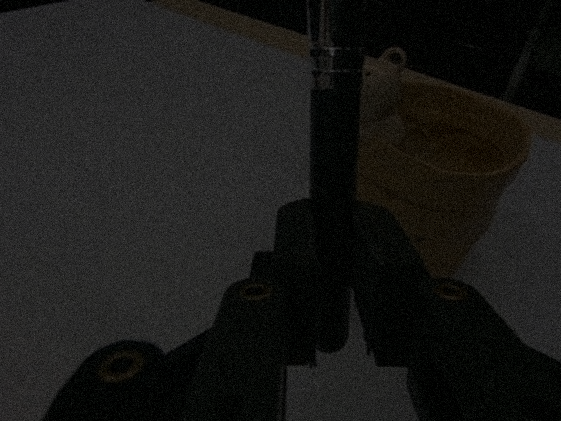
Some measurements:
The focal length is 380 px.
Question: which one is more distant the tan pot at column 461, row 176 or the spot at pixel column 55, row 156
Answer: the spot at pixel column 55, row 156

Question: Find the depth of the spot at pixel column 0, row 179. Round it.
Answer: approximately 26 cm

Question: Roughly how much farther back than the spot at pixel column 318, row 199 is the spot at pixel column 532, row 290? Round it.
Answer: approximately 11 cm

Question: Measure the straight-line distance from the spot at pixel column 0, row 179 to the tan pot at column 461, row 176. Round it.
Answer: approximately 28 cm

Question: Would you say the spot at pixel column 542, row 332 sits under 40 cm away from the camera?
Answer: yes

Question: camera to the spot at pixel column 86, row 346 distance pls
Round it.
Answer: approximately 17 cm

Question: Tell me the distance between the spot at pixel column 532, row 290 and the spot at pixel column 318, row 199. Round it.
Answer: approximately 17 cm

